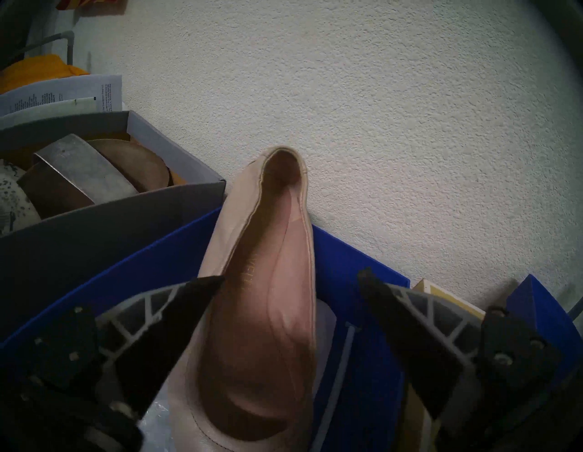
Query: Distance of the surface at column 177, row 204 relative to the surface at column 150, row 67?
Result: Taking depth into account, the surface at column 150, row 67 and the surface at column 177, row 204 are 27.3 centimeters apart.
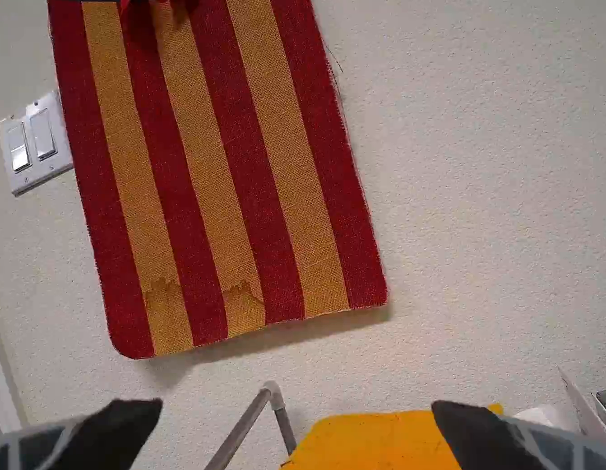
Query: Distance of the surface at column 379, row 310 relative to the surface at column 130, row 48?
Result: Taking depth into account, the surface at column 130, row 48 and the surface at column 379, row 310 are 44.7 centimeters apart.
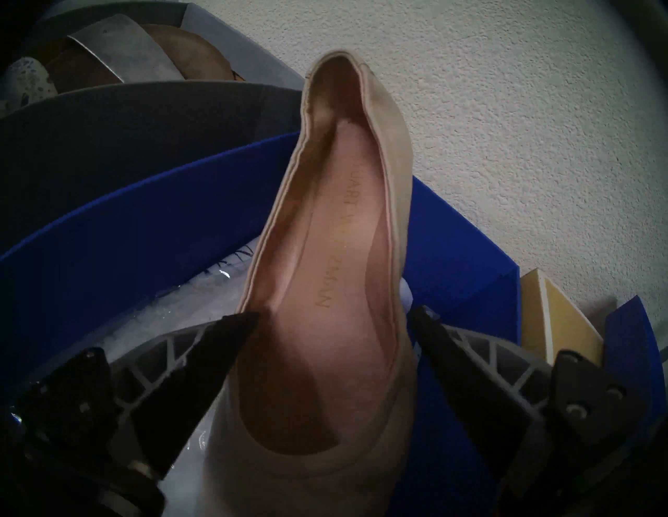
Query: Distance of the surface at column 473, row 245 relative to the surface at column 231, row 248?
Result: Taking depth into account, the surface at column 231, row 248 and the surface at column 473, row 245 are 16.3 centimeters apart.
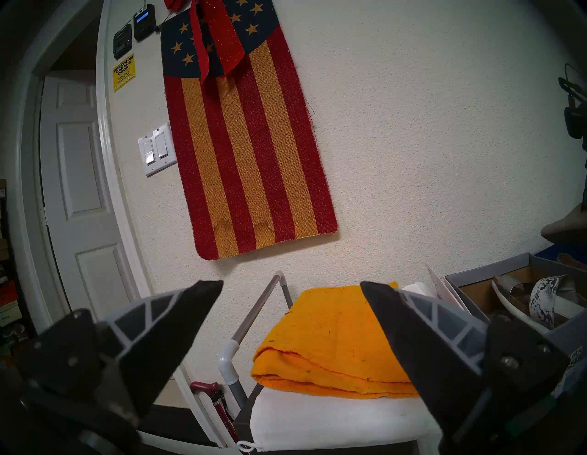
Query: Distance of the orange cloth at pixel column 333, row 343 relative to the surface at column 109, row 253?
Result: Taking depth into account, the surface at column 109, row 253 and the orange cloth at pixel column 333, row 343 are 140.2 centimeters apart.
